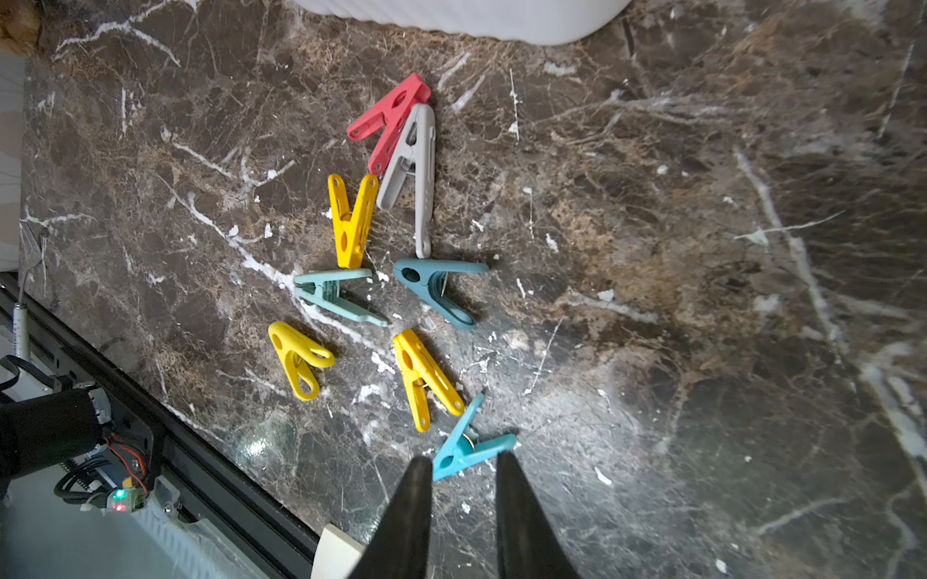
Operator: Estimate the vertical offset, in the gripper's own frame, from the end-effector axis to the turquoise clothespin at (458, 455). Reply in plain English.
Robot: The up/down move of the end effector in its own frame that lines it up with the turquoise clothespin at (458, 455) is 0.07 m down.
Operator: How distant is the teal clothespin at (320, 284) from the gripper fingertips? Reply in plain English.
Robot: Looks like 0.16 m.
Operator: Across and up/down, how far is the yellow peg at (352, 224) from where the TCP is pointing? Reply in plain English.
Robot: Correction is 0.07 m to the left and 0.03 m up.
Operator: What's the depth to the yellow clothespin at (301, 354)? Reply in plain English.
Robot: About 0.22 m from the camera.
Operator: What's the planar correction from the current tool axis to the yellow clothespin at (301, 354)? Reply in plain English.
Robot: To line the gripper up with the yellow clothespin at (301, 354) in its own frame, it should move 0.11 m to the left and 0.05 m down.
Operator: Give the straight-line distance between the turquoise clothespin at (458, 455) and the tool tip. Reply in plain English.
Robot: Something like 0.09 m.
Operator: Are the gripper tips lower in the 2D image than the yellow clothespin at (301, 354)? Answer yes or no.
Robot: Yes.
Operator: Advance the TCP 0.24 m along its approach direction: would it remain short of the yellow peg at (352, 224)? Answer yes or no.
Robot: No
